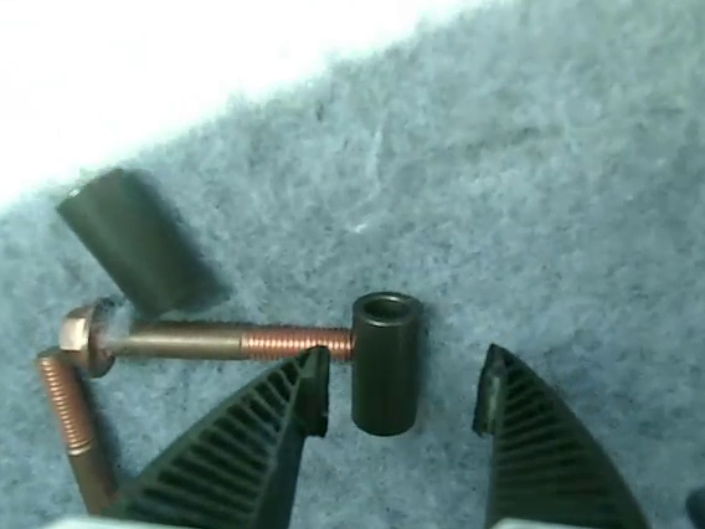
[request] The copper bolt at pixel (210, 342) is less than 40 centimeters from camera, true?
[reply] yes
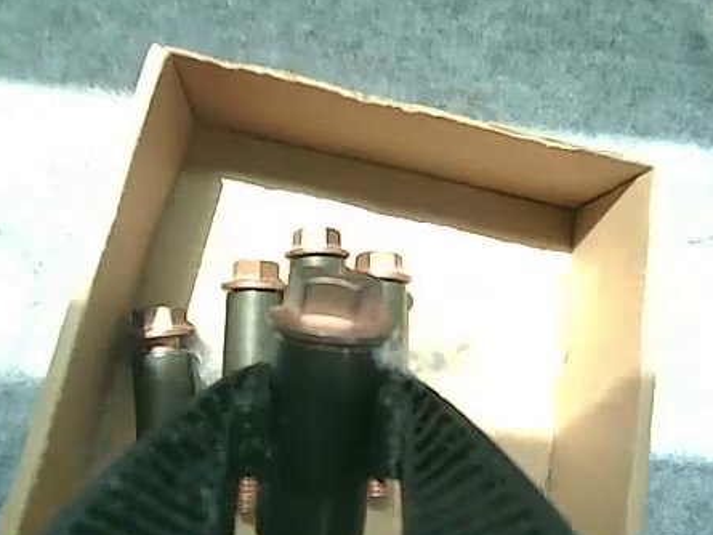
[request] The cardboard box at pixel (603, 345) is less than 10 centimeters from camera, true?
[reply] no
